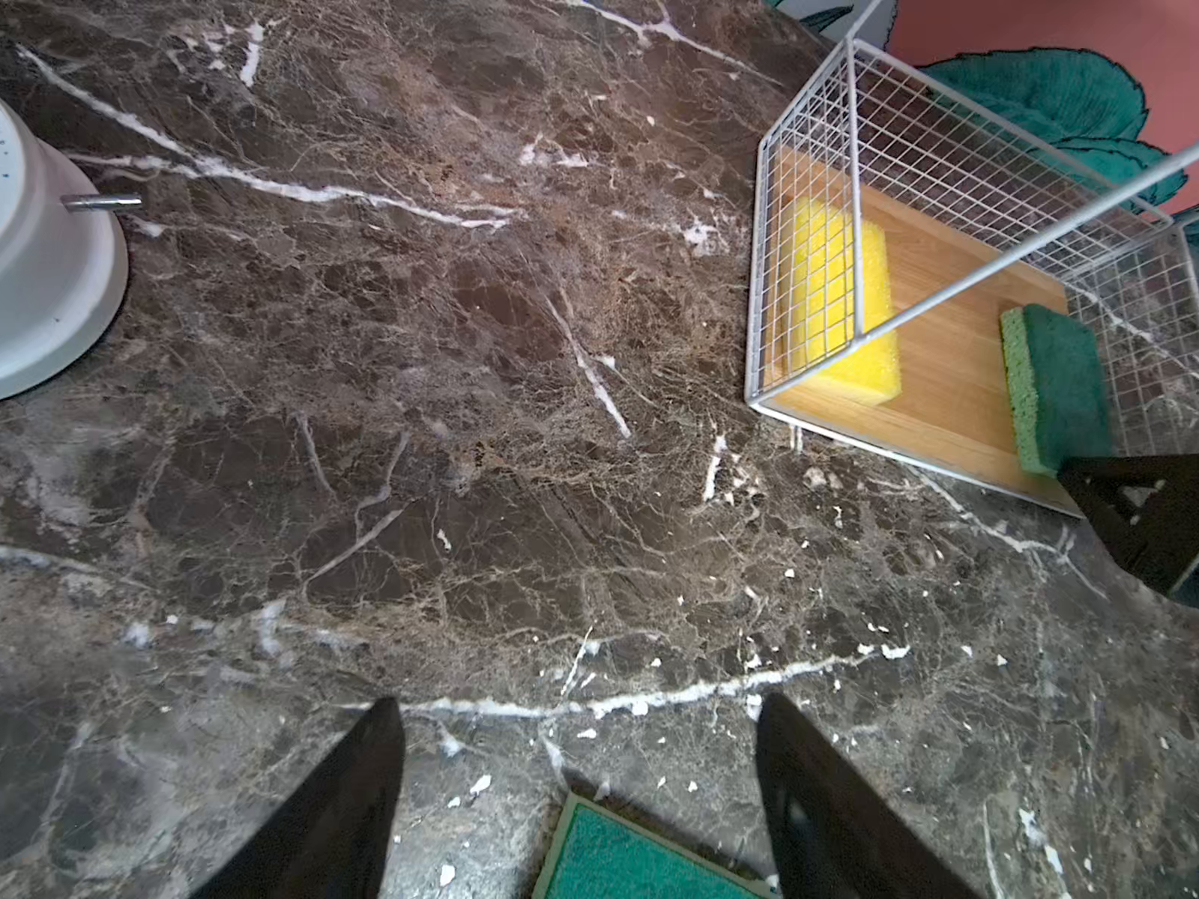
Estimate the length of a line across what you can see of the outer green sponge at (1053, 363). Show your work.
Physical size ≈ 10.8 cm
Edges: (1045, 307), (1067, 457)
Size in pixels = √((1067 − 1045)² + (457 − 307)²) = 152 px
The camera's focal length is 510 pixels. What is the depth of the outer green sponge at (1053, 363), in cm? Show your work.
Depth = focal length × physical size ÷ size in pixels = 510 × 10.8 ÷ 152 = 36.2 cm
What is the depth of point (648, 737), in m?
0.237
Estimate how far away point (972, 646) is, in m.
0.313
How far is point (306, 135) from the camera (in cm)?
26.2
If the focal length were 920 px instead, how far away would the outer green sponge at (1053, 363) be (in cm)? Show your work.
Depth = focal length × physical size ÷ size in pixels = 920 × 10.8 ÷ 152 = 65.4 cm
